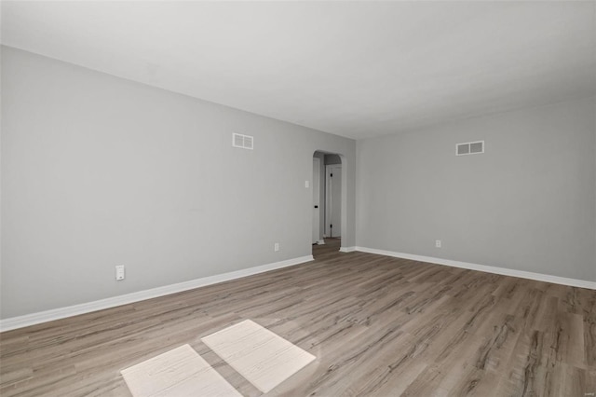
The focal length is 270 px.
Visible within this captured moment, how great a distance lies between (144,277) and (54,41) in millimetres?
2395

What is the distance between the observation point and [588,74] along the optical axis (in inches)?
113

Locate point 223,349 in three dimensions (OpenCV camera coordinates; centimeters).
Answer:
(-56, 115, 206)

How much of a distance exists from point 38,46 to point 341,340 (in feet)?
11.8

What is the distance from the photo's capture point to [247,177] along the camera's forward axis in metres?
4.11

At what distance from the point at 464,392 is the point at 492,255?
3.44 m

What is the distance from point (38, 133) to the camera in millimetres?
2494

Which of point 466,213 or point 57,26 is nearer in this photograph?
point 57,26

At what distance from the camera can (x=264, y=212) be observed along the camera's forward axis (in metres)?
4.34

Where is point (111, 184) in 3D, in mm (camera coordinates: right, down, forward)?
(-1985, -153, 2893)

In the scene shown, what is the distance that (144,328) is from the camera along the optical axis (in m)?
2.41

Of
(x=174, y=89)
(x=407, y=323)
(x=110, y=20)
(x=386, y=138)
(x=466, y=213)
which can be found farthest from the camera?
(x=386, y=138)

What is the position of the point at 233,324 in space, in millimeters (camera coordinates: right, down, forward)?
(-589, 1149, 2479)

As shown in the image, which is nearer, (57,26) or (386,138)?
(57,26)

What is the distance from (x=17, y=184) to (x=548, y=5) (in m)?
4.38

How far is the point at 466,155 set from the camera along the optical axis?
460 centimetres

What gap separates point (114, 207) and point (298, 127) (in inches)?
122

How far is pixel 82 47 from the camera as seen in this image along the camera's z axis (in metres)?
2.39

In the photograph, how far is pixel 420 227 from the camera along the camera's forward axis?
5.17 m

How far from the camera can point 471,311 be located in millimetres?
2795

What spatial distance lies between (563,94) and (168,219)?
17.1ft

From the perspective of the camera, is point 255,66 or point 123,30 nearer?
point 123,30

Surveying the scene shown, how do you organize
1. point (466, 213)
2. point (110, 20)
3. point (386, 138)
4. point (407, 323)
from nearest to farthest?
point (110, 20), point (407, 323), point (466, 213), point (386, 138)
